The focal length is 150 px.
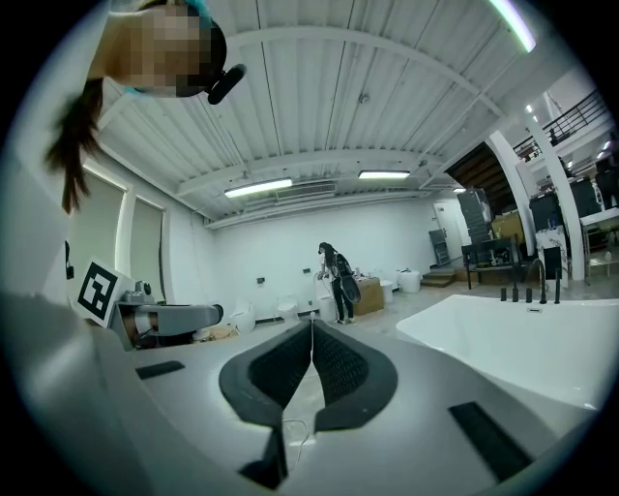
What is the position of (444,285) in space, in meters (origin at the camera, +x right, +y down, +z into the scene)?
(3.065, 0.875, 2.613)

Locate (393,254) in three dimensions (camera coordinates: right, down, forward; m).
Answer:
(2.214, 0.184, 3.663)

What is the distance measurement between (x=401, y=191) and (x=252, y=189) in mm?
3744

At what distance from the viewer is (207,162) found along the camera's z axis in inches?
70.43

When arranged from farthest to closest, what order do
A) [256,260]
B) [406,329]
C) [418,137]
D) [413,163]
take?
1. [256,260]
2. [413,163]
3. [418,137]
4. [406,329]

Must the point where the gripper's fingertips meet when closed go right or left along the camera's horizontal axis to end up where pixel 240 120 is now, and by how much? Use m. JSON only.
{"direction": "left", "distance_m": 0.867}

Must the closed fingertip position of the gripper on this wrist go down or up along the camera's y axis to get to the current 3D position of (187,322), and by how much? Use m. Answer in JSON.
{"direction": "down", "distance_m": 0.031}

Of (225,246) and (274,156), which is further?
(225,246)

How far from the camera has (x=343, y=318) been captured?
2.351m

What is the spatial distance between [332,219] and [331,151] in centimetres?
179.3

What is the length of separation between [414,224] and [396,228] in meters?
0.727

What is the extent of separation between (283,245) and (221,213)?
6.455 feet

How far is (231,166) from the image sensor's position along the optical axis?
80.22 inches

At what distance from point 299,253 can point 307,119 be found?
2.713 metres

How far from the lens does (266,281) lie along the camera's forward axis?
3.387 metres

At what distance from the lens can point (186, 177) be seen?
6.249 ft

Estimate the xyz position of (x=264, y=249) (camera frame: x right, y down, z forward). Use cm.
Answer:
(-118.7, 4.7, 350.4)

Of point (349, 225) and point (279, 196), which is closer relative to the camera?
point (279, 196)

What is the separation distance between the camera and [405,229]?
3794 millimetres

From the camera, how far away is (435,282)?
9.549 ft

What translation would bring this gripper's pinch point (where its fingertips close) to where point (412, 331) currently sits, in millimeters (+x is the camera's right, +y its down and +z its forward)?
(692, 522, 685)

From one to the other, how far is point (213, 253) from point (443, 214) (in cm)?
727.5

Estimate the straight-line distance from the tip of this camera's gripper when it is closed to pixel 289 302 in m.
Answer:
3.059

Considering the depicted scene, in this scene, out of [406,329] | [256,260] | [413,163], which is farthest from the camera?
[256,260]

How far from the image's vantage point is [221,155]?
1769mm

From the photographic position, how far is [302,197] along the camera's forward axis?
3.115 metres
